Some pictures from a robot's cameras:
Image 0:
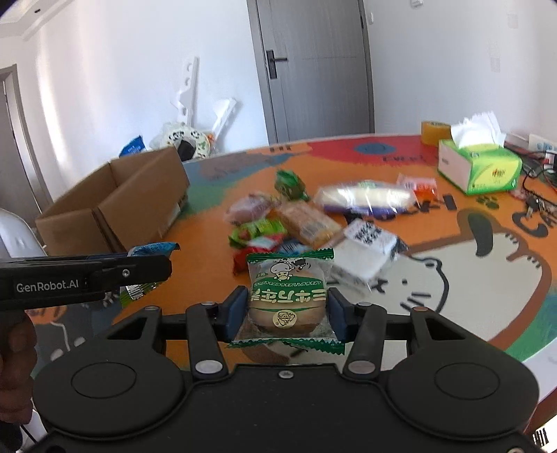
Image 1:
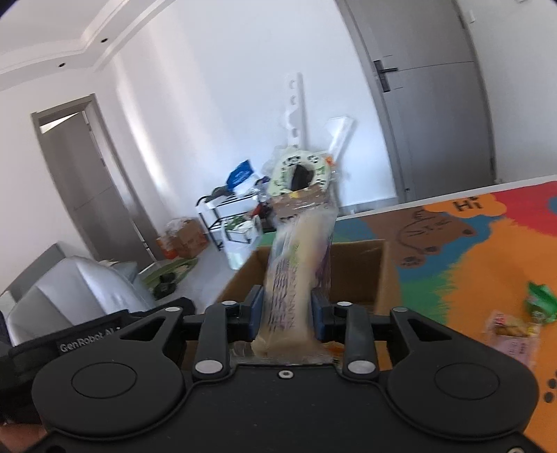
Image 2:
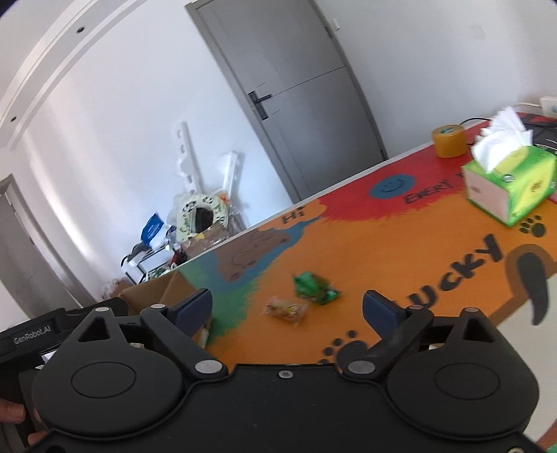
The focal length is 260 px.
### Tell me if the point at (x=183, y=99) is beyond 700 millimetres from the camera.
yes

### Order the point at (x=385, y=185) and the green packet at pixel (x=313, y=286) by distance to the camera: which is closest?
green packet at pixel (x=313, y=286)

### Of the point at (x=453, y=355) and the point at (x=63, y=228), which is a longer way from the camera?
point at (x=63, y=228)

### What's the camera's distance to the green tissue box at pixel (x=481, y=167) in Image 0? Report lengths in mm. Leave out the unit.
296

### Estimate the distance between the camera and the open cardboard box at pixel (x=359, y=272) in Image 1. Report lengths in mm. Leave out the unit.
266

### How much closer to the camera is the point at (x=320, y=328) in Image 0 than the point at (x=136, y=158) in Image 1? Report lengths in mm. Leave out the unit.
2234

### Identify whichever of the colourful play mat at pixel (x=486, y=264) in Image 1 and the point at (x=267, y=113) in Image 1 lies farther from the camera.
point at (x=267, y=113) in Image 1

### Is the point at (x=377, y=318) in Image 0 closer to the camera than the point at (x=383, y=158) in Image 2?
yes

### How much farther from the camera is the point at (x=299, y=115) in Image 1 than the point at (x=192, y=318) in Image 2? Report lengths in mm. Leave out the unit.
1587

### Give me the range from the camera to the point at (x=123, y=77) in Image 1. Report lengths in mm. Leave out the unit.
1901

